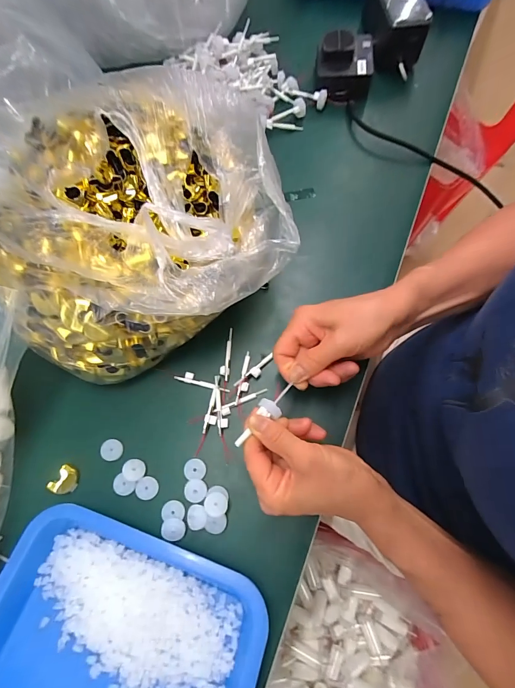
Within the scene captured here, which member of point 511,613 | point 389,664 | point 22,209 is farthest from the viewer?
point 389,664

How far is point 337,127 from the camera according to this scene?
47.8cm

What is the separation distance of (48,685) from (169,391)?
0.260 metres

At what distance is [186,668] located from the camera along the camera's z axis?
24.6 cm

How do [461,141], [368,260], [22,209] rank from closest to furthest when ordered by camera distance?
[22,209], [368,260], [461,141]

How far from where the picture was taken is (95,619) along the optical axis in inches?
9.97

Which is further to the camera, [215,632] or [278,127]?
[278,127]

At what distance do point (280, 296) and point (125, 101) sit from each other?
0.234 m

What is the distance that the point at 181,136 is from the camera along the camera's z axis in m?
0.326

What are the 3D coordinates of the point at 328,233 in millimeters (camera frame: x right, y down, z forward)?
(85, -132, 425)

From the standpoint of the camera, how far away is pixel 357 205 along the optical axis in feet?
1.449

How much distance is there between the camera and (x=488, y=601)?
0.242 meters

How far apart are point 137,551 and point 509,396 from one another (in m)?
0.313

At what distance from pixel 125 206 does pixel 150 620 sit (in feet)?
1.209

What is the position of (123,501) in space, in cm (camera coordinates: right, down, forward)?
(-12.9, 15.1, 30.4)

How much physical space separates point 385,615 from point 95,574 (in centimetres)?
49.7

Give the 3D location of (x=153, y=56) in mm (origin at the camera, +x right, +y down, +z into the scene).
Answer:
(-157, -426, 527)

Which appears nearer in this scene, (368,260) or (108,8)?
(368,260)

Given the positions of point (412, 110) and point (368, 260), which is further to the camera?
point (412, 110)

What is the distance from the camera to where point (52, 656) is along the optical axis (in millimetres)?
254

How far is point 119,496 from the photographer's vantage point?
307 millimetres

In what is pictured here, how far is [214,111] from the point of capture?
30.8 cm

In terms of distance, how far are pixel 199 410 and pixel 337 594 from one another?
0.429 m
